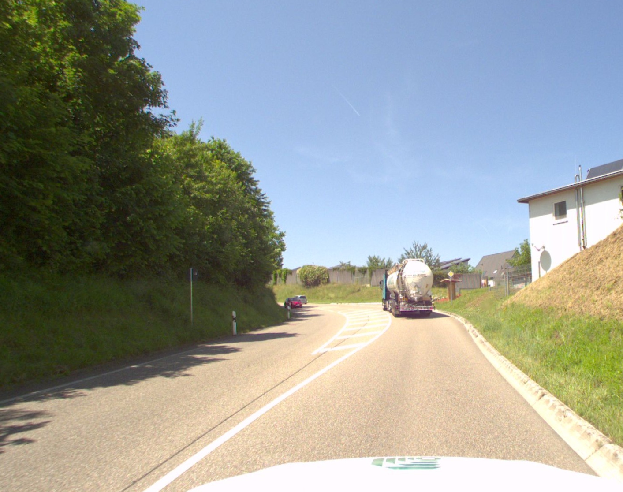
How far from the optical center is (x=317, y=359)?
10.8m

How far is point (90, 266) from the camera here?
16.4 m

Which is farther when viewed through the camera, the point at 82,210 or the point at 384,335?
the point at 384,335

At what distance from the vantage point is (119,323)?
14749 millimetres

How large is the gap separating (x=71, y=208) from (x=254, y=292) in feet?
55.5

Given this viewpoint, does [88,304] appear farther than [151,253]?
No

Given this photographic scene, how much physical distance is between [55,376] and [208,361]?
3039mm

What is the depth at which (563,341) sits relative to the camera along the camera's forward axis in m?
7.90

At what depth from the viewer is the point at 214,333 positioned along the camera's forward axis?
19.3m

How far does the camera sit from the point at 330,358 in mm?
10837

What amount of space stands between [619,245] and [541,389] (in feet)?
24.4

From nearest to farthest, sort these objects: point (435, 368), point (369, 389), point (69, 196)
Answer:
point (369, 389) → point (435, 368) → point (69, 196)

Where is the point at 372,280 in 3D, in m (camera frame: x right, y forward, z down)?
(11.51, 76.63, 6.11)

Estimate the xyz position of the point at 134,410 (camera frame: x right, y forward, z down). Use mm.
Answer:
(-2363, 6356, 2279)

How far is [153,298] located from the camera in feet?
60.3

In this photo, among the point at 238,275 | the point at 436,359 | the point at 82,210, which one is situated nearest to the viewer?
the point at 436,359

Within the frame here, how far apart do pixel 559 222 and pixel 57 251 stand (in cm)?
2252

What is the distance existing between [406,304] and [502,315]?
1114 cm

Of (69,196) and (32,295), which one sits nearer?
(32,295)

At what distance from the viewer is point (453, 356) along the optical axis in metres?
10.4

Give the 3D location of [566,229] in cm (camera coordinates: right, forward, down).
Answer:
(1407, 2150, -100)

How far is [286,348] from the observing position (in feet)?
44.5

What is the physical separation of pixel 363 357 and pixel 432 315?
1989cm
